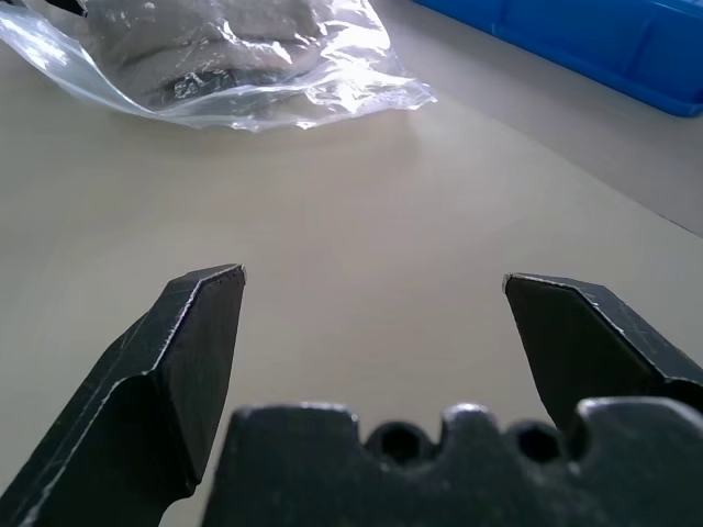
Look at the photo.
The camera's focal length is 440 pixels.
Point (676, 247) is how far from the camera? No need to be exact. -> About 229 mm.
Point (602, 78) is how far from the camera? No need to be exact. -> About 341 mm.
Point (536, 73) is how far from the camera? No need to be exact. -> About 355 mm.
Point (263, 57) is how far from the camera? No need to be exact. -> About 294 mm.
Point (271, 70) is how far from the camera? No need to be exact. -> About 296 mm.
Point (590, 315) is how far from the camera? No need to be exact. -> About 70 mm.
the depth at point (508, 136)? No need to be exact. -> About 295 mm.
